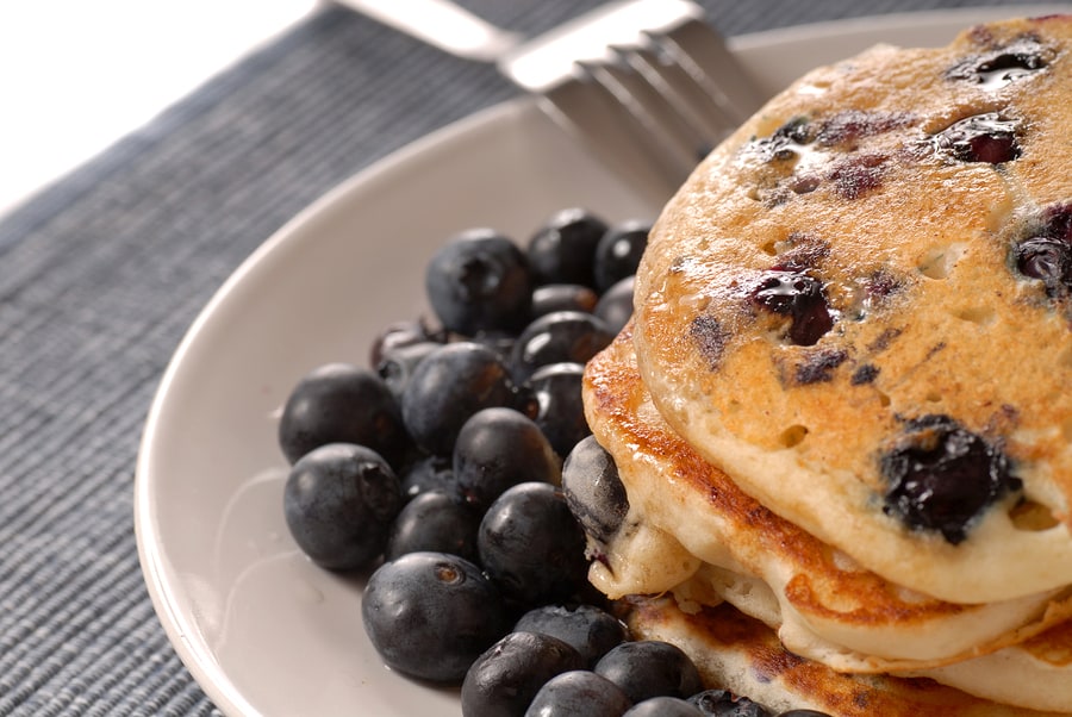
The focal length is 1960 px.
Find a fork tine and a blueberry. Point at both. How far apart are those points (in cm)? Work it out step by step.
Fork tine: pixel (612, 135), depth ~ 27.7 cm
Blueberry: pixel (432, 615), depth ~ 20.7 cm
Difference across the image ~ 6.2 cm
Depth difference = 27.7 - 20.7 = 7.0 cm
Total distance = sqrt(difference across the image**2 + depth difference**2) = sqrt(6.2**2 + 7.0**2) = 9.4 cm
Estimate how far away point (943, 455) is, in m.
0.185
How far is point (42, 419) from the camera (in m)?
0.269
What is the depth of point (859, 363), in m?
0.193
